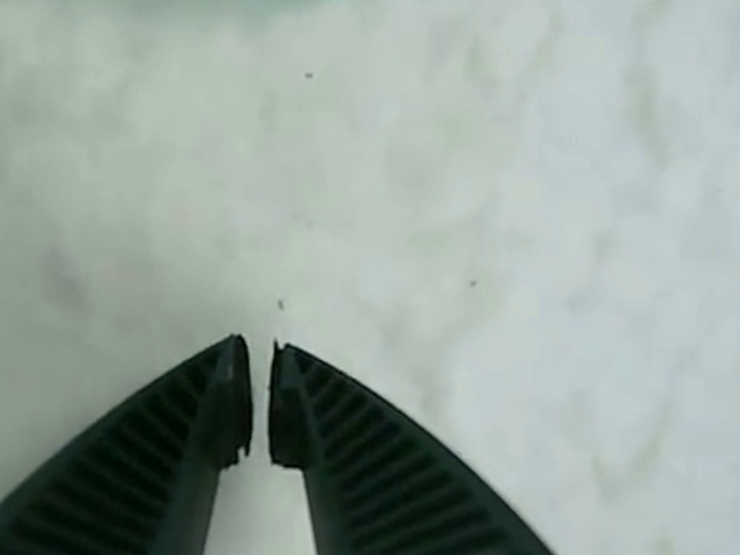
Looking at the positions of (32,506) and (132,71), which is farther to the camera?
(132,71)

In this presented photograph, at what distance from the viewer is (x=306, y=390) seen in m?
0.122

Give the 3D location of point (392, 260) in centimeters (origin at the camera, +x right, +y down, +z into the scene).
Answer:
(0.5, -0.4, 17.8)

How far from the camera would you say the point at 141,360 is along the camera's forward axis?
159 millimetres

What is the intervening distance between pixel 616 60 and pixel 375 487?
0.139 meters

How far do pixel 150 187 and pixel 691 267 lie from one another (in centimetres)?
13.1

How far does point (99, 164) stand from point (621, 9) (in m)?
0.132

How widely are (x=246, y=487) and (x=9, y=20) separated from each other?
0.352 ft

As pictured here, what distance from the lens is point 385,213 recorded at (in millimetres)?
178

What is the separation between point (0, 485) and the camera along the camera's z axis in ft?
0.491

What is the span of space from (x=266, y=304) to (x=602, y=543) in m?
0.095

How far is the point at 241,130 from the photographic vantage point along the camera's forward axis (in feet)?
0.555

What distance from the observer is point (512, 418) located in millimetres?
185

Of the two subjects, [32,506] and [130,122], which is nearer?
[32,506]

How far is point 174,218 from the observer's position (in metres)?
0.164

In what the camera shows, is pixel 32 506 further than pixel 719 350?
No

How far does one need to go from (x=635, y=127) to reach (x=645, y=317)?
0.152 feet

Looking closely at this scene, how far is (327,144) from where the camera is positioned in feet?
0.573

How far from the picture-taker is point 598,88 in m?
0.198

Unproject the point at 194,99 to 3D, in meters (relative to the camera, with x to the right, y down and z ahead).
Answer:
(-0.038, -0.038, 0.167)

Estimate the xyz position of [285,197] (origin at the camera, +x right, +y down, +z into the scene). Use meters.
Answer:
(-0.018, -0.017, 0.171)
